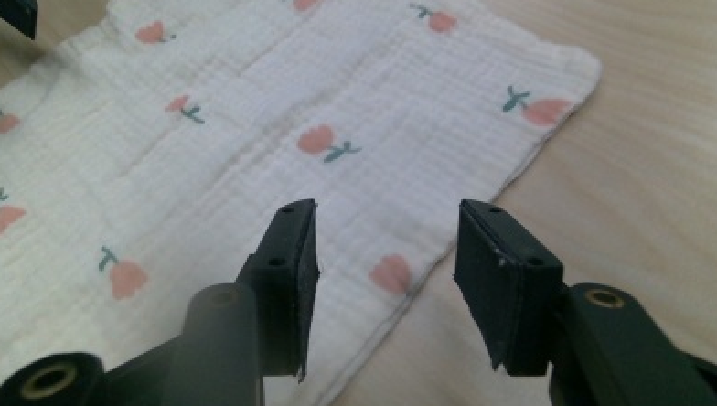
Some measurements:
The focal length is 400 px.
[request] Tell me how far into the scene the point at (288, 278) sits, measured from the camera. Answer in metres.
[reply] Approx. 0.071 m
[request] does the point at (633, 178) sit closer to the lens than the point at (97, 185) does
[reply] Yep
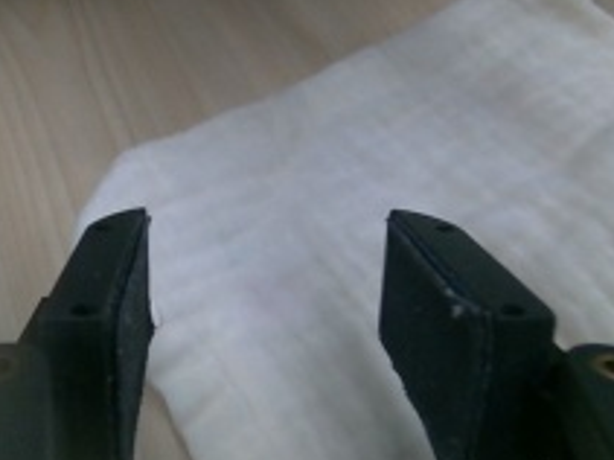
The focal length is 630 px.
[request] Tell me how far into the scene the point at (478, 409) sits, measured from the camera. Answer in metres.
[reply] Approx. 0.076 m
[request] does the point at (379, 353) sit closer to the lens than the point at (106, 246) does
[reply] Nope
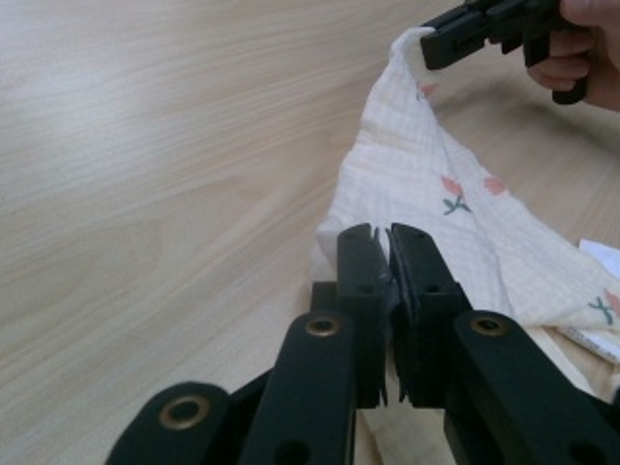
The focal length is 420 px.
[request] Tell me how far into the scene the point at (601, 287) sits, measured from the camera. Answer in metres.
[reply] Approx. 0.213 m
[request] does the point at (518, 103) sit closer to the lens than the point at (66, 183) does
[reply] Nope
